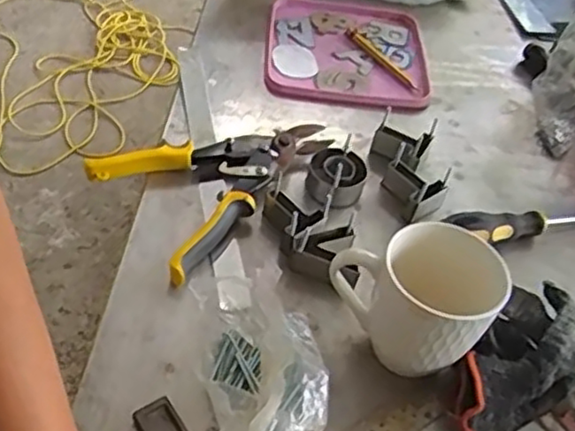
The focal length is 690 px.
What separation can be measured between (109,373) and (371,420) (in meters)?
0.194

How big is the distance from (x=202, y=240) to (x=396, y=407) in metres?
0.200

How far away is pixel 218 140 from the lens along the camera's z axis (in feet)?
2.307

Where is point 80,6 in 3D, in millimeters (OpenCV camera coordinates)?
(-685, -695, 2186)

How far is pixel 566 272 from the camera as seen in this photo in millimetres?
652

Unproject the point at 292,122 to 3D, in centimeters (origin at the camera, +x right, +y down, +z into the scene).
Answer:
(0.4, -9.8, 72.0)

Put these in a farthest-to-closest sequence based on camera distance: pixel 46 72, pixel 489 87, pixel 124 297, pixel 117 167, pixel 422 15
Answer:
pixel 46 72 > pixel 422 15 > pixel 489 87 > pixel 117 167 > pixel 124 297

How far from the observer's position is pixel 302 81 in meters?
0.787

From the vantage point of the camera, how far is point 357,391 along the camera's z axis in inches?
20.97

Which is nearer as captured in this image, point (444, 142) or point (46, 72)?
point (444, 142)

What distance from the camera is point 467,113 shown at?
78.3 cm

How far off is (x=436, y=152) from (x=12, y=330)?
0.538 meters

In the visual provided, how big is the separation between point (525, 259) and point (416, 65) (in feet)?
0.944

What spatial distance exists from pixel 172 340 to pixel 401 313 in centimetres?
17.7

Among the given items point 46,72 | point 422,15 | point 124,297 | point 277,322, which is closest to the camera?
point 277,322

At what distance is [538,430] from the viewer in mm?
518

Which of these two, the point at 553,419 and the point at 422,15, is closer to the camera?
the point at 553,419

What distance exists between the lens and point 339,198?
0.664 meters

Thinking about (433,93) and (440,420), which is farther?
(433,93)

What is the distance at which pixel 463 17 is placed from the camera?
0.948 metres

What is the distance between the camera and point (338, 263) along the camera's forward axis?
513 millimetres

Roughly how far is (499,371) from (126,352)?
0.275m

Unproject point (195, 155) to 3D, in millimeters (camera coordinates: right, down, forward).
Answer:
(-90, -58, 658)
